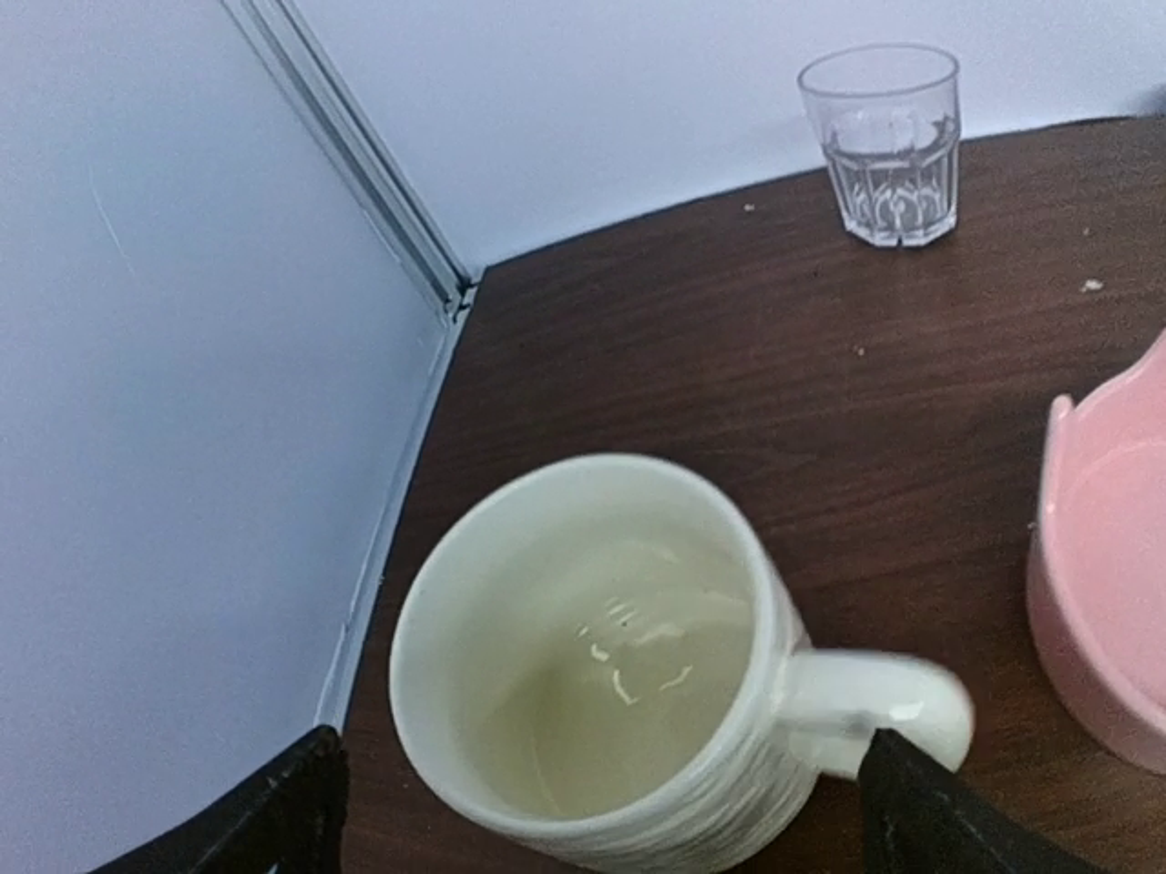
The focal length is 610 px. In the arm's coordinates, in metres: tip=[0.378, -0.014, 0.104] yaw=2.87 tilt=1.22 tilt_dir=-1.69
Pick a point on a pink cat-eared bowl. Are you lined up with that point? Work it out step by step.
Pink cat-eared bowl: pixel (1099, 538)
Spot straight below the gripper: (627, 785)
Error right in the picture ≈ 0.137 m
Error up in the picture ≈ 0.059 m
Picture right, in the arm's axes = (cos(yaw), sin(yaw)) = (cos(2.87), sin(2.87)) = (-0.963, 0.268)
Picture up, in the arm's axes = (-sin(yaw), cos(yaw)) = (-0.268, -0.963)
Move = error right * picture right + error up * picture up = 0.137 * (-0.963, 0.268) + 0.059 * (-0.268, -0.963) = (-0.148, -0.020) m
Goal = tip + move = (0.378, -0.014) + (-0.148, -0.020) = (0.230, -0.034) m
Distance to move = sqrt((-0.148)^2 + (-0.020)^2) = 0.149 m
Lined up (within 0.02 m)? 0.149 >= 0.02, so no
